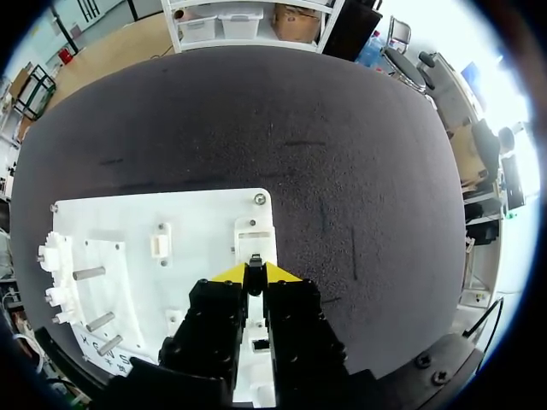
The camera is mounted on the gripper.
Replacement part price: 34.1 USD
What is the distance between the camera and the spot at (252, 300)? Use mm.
about 134 mm

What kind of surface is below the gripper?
A dark grey tabletop

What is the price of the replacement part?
34.1 USD

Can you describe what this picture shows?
A wide-angle view looks down past a black gripper with yellow tips at a white board with pegs and fittings on a dark grey table, with shelves and other clutter around the room.

